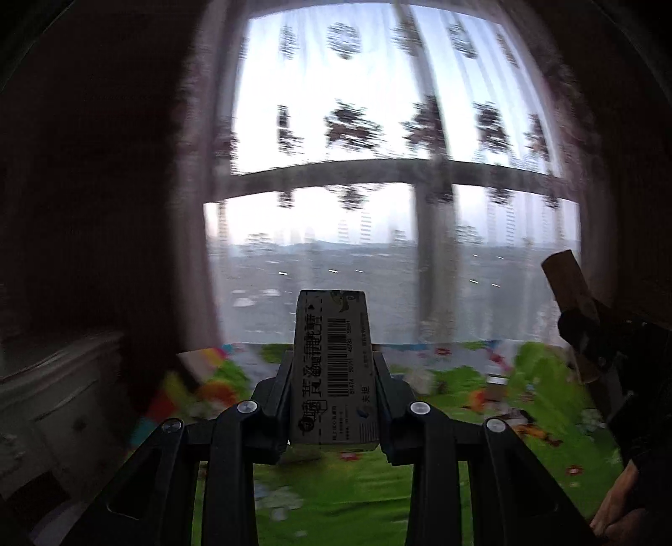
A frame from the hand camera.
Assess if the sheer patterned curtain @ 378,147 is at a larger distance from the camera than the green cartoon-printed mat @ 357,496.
Yep.
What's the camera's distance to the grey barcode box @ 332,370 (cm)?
10.2 cm.
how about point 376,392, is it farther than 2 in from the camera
Yep.
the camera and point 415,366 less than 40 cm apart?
Nope.
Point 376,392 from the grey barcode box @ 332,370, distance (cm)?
2.0 cm.
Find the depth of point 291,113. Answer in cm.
65.3 cm.
